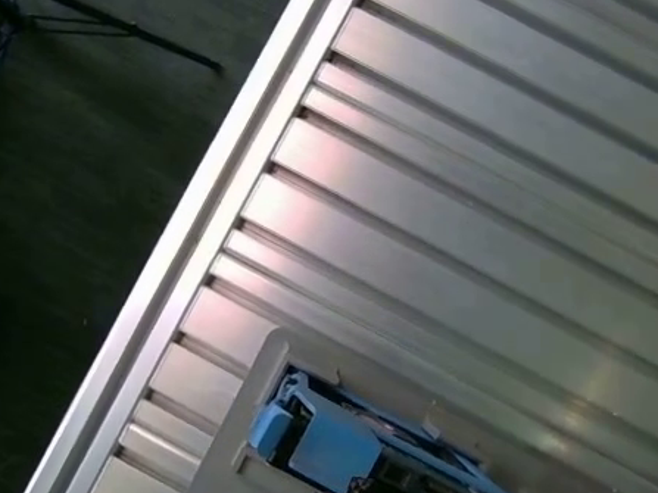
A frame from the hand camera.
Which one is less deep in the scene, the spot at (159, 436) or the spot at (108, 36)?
The spot at (159, 436)
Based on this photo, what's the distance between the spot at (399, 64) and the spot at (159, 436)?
0.276 m
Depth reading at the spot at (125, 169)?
1.196 m
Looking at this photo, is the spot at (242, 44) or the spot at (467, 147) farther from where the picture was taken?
The spot at (242, 44)
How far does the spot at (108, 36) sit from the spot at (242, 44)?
0.272 m
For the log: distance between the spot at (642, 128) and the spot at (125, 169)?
1.029 m
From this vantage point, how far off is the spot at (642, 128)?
0.373 m
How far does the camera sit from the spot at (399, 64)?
0.376 m
